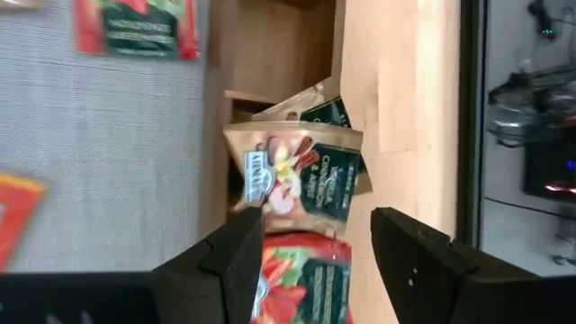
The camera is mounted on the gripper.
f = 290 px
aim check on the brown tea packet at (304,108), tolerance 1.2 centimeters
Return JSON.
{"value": false}
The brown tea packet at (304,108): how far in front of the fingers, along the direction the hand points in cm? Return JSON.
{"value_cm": 8.6}
